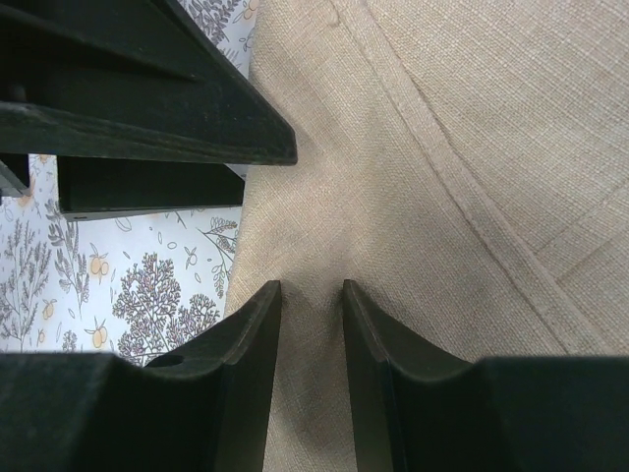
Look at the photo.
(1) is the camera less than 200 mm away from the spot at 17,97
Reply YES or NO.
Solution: YES
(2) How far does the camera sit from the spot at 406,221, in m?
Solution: 0.137 m
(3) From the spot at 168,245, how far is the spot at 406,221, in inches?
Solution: 5.5 in
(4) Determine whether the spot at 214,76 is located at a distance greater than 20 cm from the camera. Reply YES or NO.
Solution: NO
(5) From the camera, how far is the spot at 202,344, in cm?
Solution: 8.6 cm
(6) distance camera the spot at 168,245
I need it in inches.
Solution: 8.6 in
